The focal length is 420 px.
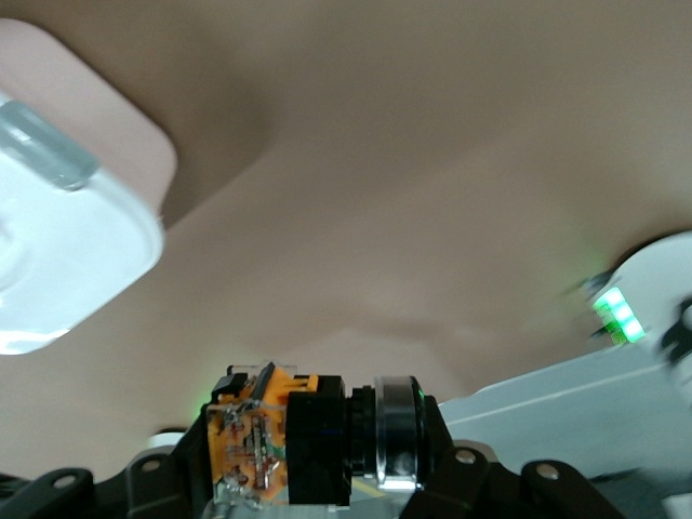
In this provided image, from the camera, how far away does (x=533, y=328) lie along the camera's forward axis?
677mm

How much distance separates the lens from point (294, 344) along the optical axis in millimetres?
724

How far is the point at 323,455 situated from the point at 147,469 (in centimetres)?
4.7

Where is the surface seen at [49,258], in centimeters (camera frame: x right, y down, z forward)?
(-26.7, -0.2, 37.0)

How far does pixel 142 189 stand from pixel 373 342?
0.461 meters

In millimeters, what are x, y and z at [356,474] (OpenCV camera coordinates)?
(2, 63, 123)

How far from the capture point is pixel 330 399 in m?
0.126

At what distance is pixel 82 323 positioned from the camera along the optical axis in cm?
69.7

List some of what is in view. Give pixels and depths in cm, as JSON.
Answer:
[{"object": "orange switch", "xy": [276, 446], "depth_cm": 12.2}]

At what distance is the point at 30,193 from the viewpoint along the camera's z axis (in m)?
0.321

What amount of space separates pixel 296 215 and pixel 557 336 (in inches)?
18.96

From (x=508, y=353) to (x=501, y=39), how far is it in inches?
20.70

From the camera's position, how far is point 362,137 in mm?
448

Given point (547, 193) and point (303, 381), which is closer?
point (303, 381)

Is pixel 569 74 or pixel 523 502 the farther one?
pixel 569 74

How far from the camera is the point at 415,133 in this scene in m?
0.443

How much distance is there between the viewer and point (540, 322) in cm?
66.8

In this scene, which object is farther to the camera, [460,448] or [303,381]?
[303,381]
